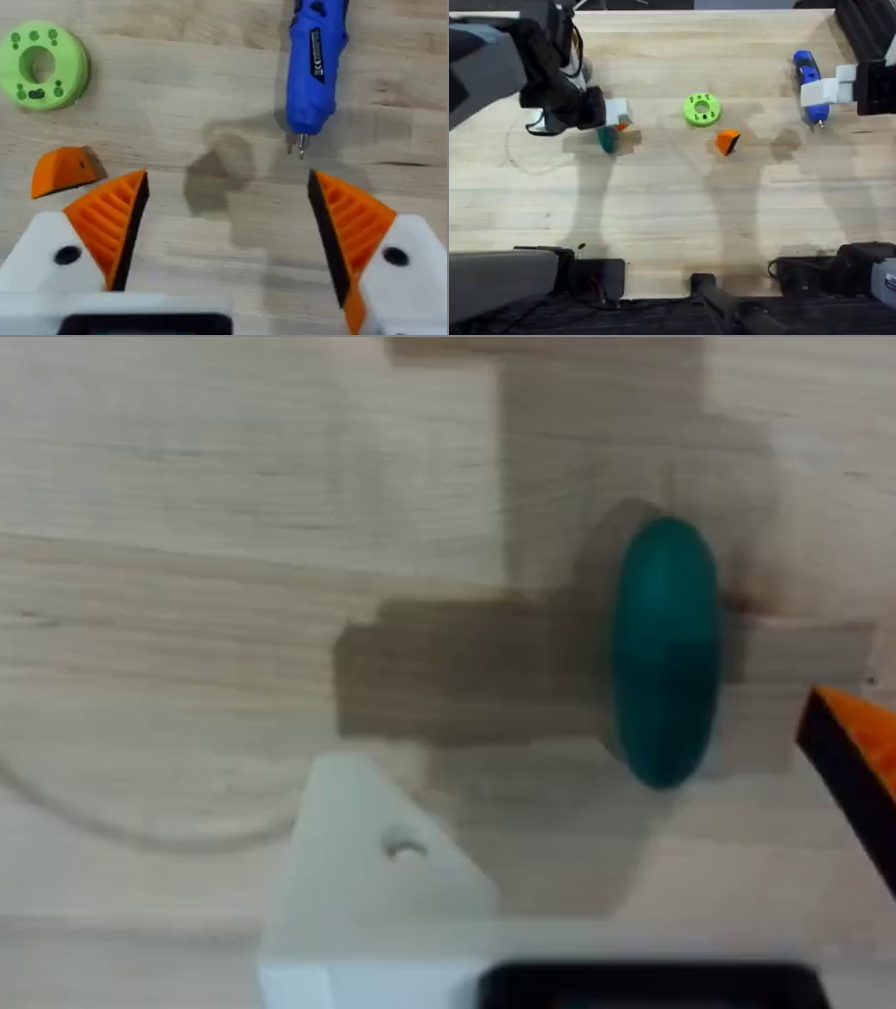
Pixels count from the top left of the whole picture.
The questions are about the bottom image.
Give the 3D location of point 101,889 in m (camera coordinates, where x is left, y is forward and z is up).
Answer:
(0.123, 0.250, -0.077)

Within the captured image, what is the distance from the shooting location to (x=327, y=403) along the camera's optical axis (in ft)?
0.621

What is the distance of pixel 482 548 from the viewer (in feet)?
0.678

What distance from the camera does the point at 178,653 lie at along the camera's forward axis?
0.706 ft

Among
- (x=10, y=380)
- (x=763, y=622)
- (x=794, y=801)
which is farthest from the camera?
(x=794, y=801)

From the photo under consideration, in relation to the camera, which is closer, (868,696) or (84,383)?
(84,383)

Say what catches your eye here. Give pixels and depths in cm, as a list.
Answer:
- dark green vegetable (666, 649): 18.8 cm

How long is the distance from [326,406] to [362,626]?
0.210 feet

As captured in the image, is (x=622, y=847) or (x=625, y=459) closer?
(x=625, y=459)

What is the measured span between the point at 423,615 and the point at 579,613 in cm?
5.0

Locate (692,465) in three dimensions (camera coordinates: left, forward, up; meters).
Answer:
(-0.074, 0.200, 0.062)

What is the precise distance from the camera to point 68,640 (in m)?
0.212

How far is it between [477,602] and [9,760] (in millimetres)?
158

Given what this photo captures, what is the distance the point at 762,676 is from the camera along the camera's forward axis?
0.228 meters

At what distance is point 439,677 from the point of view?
0.223 metres

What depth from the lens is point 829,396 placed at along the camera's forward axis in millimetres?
194

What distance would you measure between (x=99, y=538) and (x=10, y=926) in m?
0.151

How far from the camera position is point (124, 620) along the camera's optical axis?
0.211 metres
